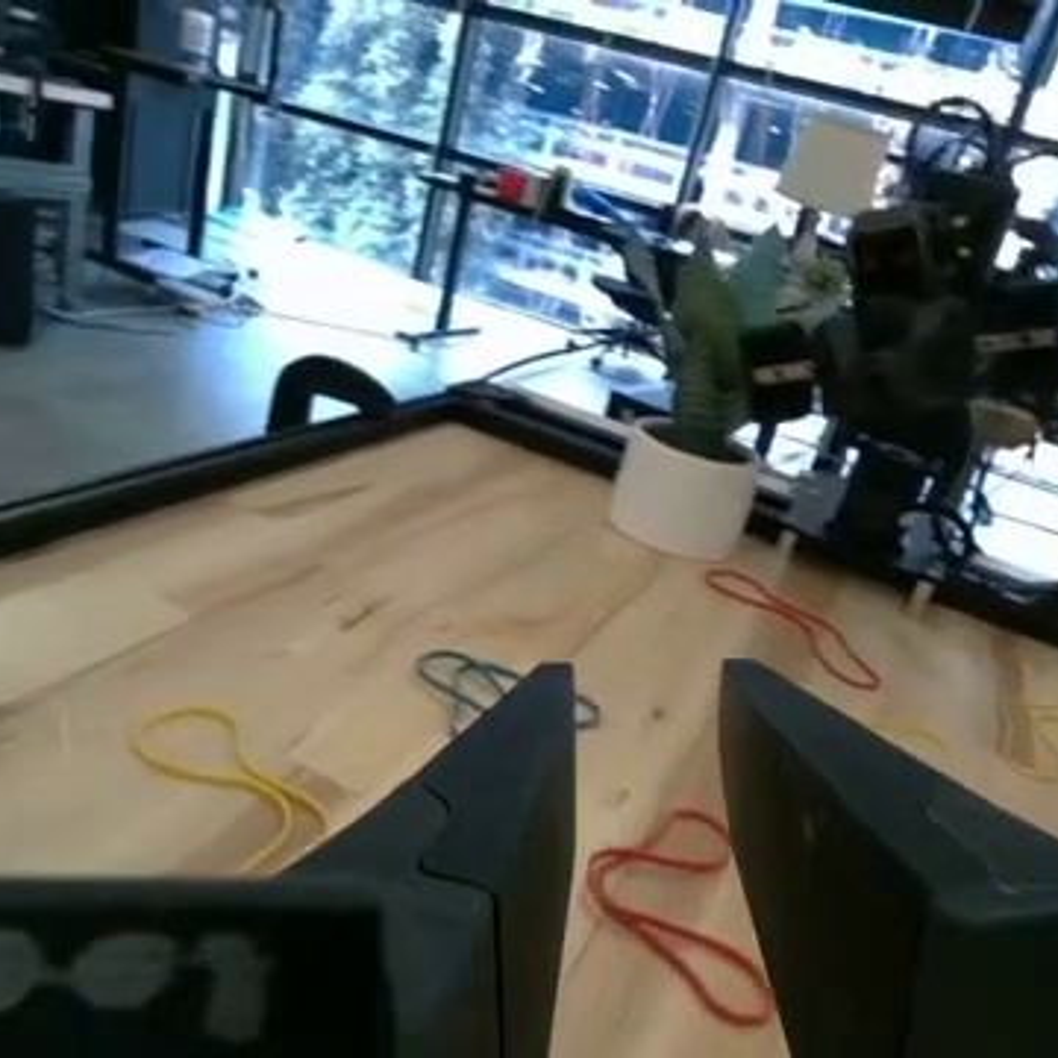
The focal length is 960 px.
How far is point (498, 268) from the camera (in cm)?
416.0
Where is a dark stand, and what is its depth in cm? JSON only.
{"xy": [451, 180], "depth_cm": 400.4}
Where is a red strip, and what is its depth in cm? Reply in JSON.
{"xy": [730, 583], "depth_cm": 66.0}
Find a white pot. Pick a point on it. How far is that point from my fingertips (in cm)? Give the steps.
Where the fingertips would meet: at (659, 705), depth ≈ 11.0 cm
White pot: at (686, 495), depth ≈ 66.4 cm
Forward = object depth - fingertip depth = 66.4 - 11.0 = 55.4 cm
Right of the fingertips ≈ 7.0 cm
Down from the fingertips ≈ -5.0 cm
Straight-line distance = √(forward² + right² + down²) = √(55.4² + 7.0² + (-5.0)²) = 56.1 cm
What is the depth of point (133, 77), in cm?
390.1
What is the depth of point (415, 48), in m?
3.96
